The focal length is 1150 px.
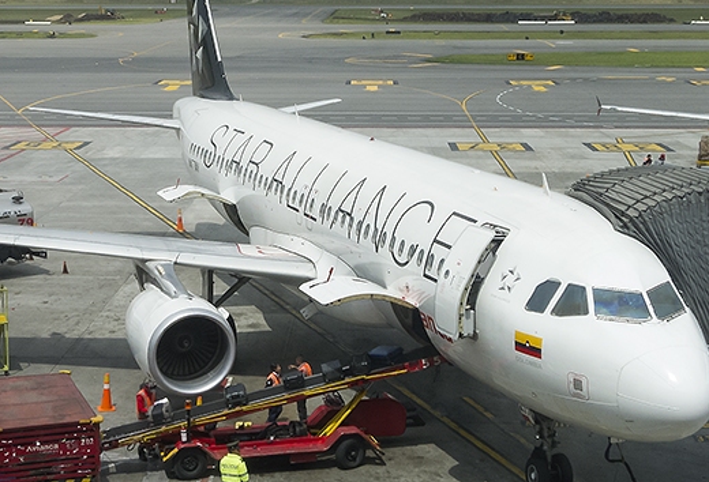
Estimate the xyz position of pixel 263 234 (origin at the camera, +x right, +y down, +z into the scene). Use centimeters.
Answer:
(-231, -16, 2919)

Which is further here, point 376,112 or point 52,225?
point 376,112

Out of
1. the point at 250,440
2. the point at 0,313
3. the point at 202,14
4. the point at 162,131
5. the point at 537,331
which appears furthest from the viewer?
the point at 162,131

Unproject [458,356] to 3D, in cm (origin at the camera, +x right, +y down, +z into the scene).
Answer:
(183, 203, 2046)

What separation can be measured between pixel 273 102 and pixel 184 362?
52445 millimetres

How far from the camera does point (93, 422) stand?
1873 cm

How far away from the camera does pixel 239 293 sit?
110 feet

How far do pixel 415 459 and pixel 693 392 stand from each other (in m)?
6.71

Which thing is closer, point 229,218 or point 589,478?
point 589,478

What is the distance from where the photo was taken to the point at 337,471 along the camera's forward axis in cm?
2146

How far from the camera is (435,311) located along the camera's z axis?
67.5 ft

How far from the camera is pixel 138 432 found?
827 inches

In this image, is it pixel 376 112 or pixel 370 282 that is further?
pixel 376 112

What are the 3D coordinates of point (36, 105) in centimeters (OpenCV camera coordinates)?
(-2096, -893, 7474)

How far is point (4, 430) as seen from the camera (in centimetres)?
1824

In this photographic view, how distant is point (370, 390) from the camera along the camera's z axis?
2474 cm

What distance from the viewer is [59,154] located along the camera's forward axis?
5721cm

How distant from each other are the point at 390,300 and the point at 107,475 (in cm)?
621

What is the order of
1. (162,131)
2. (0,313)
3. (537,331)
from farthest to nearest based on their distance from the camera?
(162,131) > (0,313) > (537,331)

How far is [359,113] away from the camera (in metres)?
71.2

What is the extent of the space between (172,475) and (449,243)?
659 cm

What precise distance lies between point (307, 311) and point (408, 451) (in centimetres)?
672

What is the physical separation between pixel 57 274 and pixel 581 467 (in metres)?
20.0
